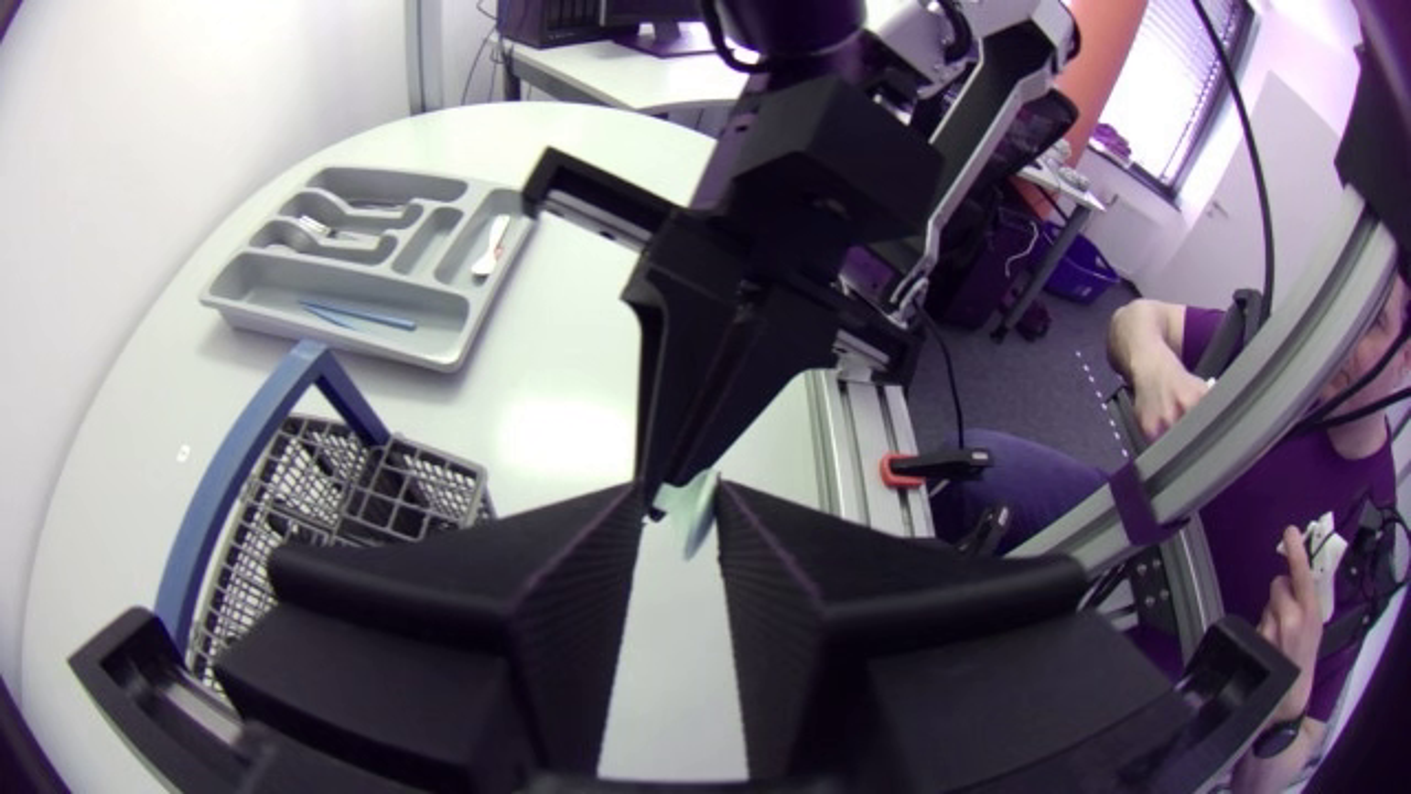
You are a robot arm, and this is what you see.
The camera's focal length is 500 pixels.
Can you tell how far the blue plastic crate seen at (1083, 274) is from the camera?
approx. 2016mm

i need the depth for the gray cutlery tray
approx. 490mm

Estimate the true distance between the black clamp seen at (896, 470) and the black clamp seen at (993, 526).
approx. 95mm

